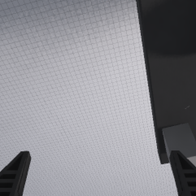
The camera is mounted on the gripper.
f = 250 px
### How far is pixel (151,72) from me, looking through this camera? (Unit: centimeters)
29.4

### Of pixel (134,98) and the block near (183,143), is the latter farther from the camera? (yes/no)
no

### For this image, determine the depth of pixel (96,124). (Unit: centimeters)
154.2

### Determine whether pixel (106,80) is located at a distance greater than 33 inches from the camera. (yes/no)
yes

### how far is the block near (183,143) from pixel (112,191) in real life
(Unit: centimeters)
186.0

